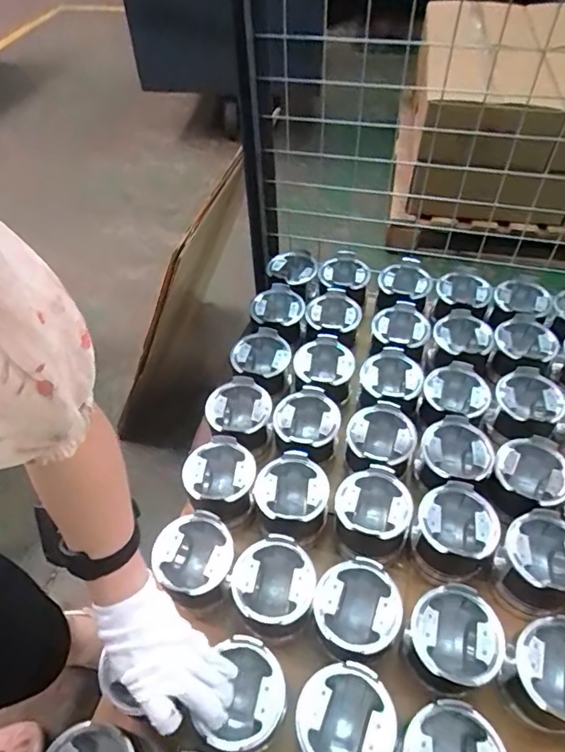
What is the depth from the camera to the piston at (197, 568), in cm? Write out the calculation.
Edge pixels: (195, 511), (195, 613)
Physical size parallel to the image plane ≈ 12.7 cm
Size in pixels = 613 - 511 = 102 px
Focal length ≈ 500 px
Depth = focal length * physical size / size in pixels = 500 * 12.7 / 102 = 62.3 cm
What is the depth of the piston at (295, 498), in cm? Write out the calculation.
Edge pixels: (301, 453), (301, 545)
Physical size parallel to the image plane ≈ 12.6 cm
Size in pixels = 545 - 453 = 92 px
Depth = focal length * physical size / size in pixels = 500 * 12.6 / 92 = 68.5 cm
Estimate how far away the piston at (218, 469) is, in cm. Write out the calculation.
Edge pixels: (182, 469), (256, 469)
Physical size parallel to the image plane ≈ 10.6 cm
Size in pixels = 256 - 182 = 74 px
Depth = focal length * physical size / size in pixels = 500 * 10.6 / 74 = 71.6 cm
